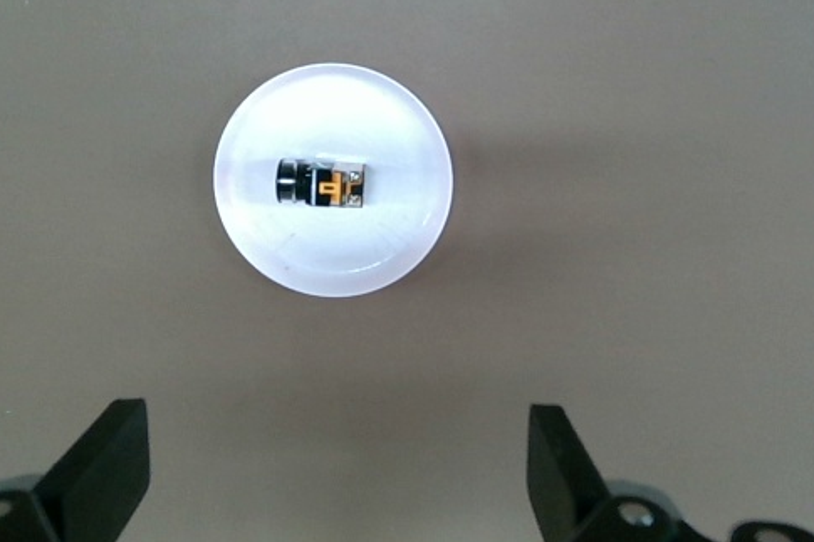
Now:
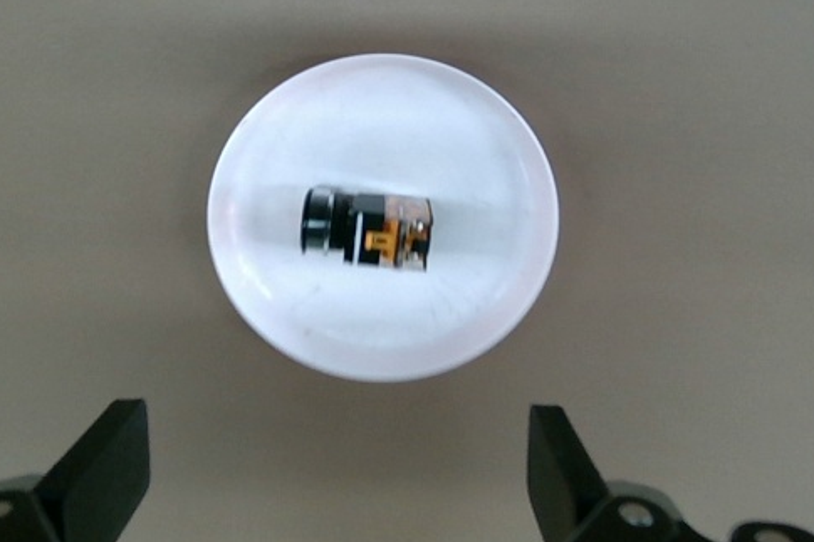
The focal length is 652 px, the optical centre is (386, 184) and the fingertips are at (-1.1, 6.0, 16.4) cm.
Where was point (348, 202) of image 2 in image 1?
[307, 166]
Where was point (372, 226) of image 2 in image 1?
[323, 178]
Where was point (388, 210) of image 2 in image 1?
[334, 168]
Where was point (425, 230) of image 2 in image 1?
[360, 179]
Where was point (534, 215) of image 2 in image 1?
[437, 171]
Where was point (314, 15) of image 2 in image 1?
[279, 43]
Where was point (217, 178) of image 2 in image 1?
[218, 157]
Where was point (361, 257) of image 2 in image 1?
[317, 200]
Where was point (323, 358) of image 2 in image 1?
[300, 285]
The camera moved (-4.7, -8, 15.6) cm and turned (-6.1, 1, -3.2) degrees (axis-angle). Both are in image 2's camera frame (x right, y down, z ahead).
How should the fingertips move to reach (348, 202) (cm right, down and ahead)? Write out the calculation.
Match in image 1: (307, 166)
Lens distortion: small
Corrected for the turn = (307, 166) rotated by (6.1, -1, 3.2) degrees = (298, 91)
Shift in y = 91 - 202 = -111 px
Pixels from centre = 91 - 184 = -93 px
Depth = (focal length × move down - pixels from centre × move ahead) / shift = (652 × (-8) - (-93) × 15.6) / (-111) = (-5216 - (-1450.8)) / (-111) = -3765.2 / (-111) = 33.9 cm
Right of the camera = (x - centre x) × depth / focal length = (348 - 386) × 33.9 / 652 = -2.0 cm
Down from the camera = (y - centre y) × depth / focal length = (202 - 184) × 33.9 / 652 = 0.9 cm
Offset = (right, down, depth) - fingertips = (-2.0, 0.9, 33.9) - (-1.1, 6.0, 16.4) = (-0.9, -5.1, 17.5) cm
Would closing now pinch that exact spot? no
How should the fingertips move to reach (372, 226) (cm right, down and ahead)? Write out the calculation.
Match in image 1: (323, 178)
Lens distortion: small
Corrected for the turn = (323, 178) rotated by (6.1, -1, 3.2) degrees = (313, 104)
Shift in y = 104 - 226 = -122 px
Pixels from centre = 104 - 184 = -80 px
Depth = (focal length × move down - pixels from centre × move ahead) / shift = (652 × (-8) - (-80) × 15.6) / (-122) = (-5216 - (-1248)) / (-122) = -3968 / (-122) = 32.5 cm
Right of the camera = (x - centre x) × depth / focal length = (372 - 386) × 32.5 / 652 = -0.7 cm
Down from the camera = (y - centre y) × depth / focal length = (226 - 184) × 32.5 / 652 = 2.1 cm
Offset = (right, down, depth) - fingertips = (-0.7, 2.1, 32.5) - (-1.1, 6.0, 16.4) = (0.4, -3.9, 16.1) cm
Would closing now pinch that exact spot? no
